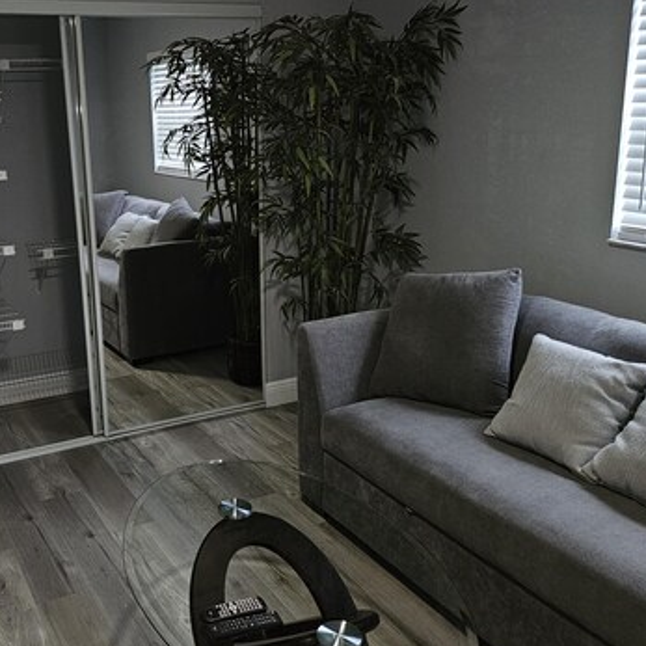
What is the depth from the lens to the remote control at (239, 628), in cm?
189.2
